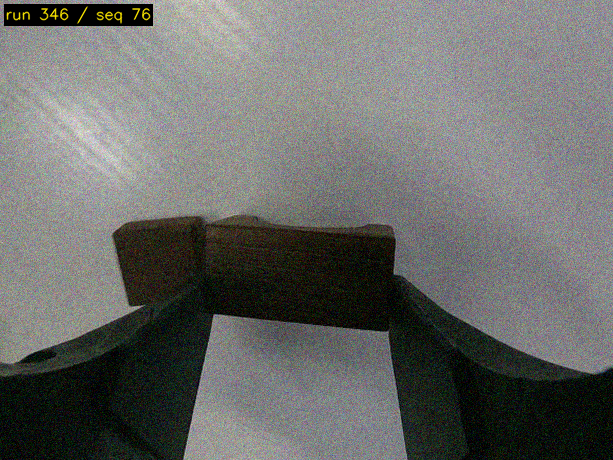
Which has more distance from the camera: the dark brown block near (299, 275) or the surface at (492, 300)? The surface at (492, 300), I'd say.
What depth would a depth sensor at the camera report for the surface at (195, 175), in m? I'd say 0.154 m.
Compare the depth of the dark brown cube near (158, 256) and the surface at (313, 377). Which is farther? The surface at (313, 377) is more distant.
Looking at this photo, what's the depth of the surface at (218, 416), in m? Estimated at 0.188 m.
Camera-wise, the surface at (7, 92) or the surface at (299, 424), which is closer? The surface at (7, 92) is in front.
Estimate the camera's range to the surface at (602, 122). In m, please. 0.153 m.
